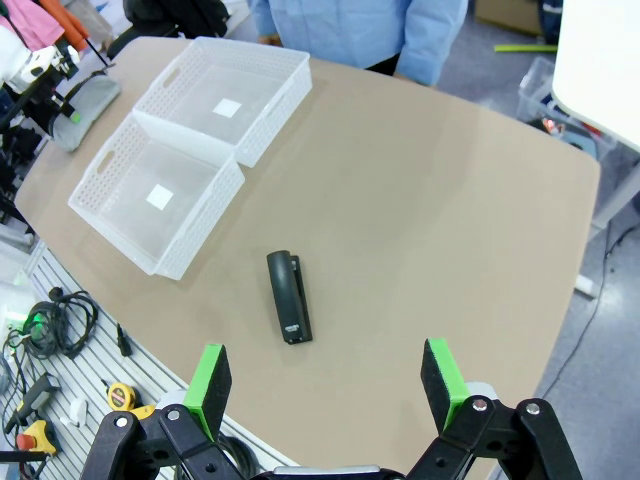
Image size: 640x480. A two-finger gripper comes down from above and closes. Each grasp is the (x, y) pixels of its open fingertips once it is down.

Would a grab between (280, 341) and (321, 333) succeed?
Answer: No

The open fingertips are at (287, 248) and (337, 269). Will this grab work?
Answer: No

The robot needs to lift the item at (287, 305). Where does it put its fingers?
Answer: [[272, 302], [310, 293]]

